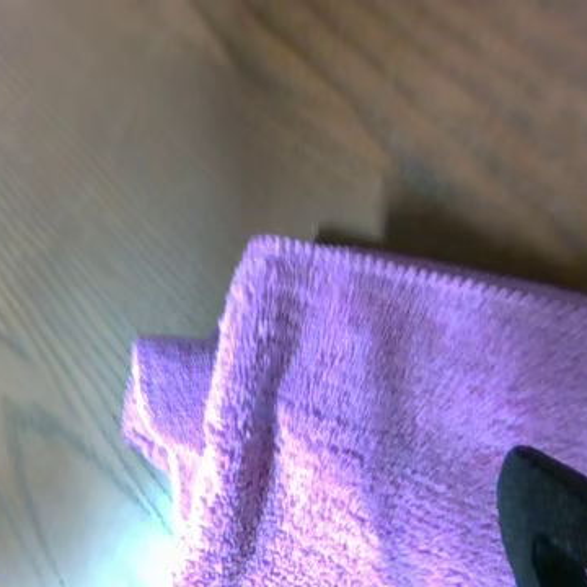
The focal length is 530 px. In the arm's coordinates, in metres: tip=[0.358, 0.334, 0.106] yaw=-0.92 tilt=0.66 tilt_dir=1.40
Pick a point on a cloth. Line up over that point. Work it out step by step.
Cloth: pixel (326, 423)
Where the gripper would land: (338, 422)
Offset right in the image ≈ -0.004 m
Offset up in the image ≈ -0.001 m
Image right, in the arm's axes = (cos(yaw), sin(yaw)) = (cos(-0.92), sin(-0.92)) = (0.606, -0.796)
Image up, in the arm's axes = (-sin(yaw), cos(yaw)) = (0.796, 0.606)
Move = offset right × image right + offset up × image up = -0.004 × (0.606, -0.796) + (-0.001) × (0.796, 0.606) = (-0.003, 0.003) m
Goal = tip + move = (0.358, 0.334) + (-0.003, 0.003) = (0.355, 0.337) m
Length of the move = √((-0.003)² + 0.003²) = 0.004 m
Lined up already (within 0.02 m)? 0.004 < 0.02, so yes
